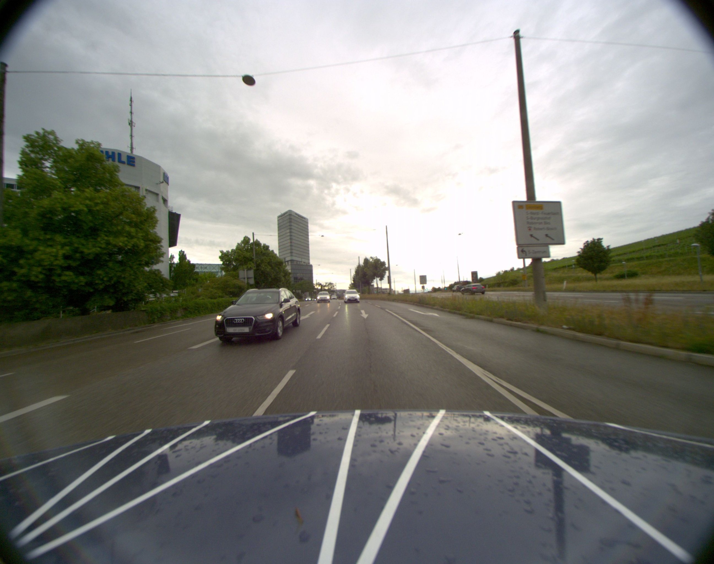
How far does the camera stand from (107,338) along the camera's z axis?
10.9m

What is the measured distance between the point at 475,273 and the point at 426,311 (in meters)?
48.7

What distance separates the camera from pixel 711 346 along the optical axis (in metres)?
4.61

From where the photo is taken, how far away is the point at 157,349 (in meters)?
7.82

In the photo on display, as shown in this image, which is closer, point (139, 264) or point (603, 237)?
point (139, 264)

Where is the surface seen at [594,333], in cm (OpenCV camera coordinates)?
(592, 123, 628)

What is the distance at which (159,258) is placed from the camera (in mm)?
15121

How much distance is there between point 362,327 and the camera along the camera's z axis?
10461 mm

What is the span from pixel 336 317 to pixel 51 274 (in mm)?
11676

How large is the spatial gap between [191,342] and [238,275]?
26231mm

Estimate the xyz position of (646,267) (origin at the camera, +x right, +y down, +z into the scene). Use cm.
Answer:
(5845, -354, 5095)

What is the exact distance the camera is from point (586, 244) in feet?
123

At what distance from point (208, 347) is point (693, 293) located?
99.7ft

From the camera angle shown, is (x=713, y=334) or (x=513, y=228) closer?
(x=713, y=334)

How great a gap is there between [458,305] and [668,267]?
198 ft

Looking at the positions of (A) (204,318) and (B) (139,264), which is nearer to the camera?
(B) (139,264)

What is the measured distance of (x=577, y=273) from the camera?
6565 centimetres

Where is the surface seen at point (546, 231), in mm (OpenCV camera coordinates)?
(7466, -2106, 9975)

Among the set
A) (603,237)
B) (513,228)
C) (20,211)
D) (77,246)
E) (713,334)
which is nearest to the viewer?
(713,334)

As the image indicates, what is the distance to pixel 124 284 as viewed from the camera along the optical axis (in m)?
12.1

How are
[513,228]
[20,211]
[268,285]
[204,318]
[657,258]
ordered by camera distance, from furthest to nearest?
[657,258]
[268,285]
[204,318]
[20,211]
[513,228]

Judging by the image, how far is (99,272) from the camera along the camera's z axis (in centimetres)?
1120

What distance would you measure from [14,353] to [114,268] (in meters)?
4.52
